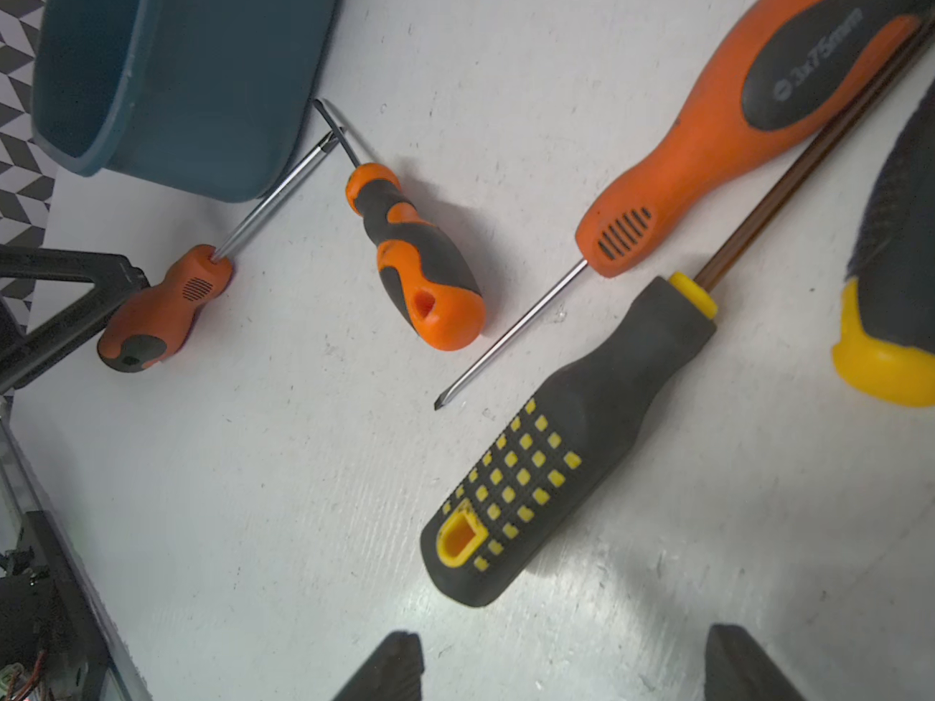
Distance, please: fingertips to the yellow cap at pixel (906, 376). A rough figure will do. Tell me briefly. I estimate 8 cm.
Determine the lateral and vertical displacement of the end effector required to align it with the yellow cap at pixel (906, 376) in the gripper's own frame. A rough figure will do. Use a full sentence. The gripper should go 6 cm to the right and 5 cm up.
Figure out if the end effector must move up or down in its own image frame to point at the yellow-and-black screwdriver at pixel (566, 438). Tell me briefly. The answer is up.
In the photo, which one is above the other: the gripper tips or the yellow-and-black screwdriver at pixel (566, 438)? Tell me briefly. The yellow-and-black screwdriver at pixel (566, 438) appears above the gripper tips in the photo.
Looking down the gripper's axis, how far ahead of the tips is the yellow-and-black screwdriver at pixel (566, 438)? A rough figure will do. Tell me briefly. Around 3 cm to go.
